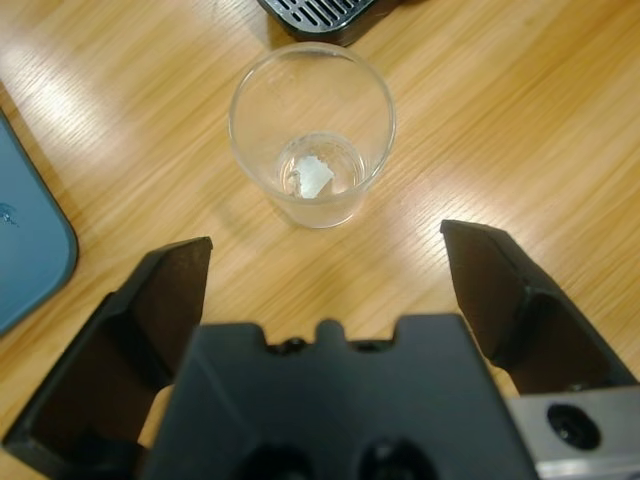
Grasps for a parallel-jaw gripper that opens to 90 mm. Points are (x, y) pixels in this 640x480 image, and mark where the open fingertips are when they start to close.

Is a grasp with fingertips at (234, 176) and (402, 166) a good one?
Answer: Yes

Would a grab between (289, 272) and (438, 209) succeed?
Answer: No

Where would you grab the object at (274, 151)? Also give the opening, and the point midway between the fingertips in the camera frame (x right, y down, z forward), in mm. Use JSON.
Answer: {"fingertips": [[260, 195], [375, 145]], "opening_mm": 88, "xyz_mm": [-6, -62, 208]}

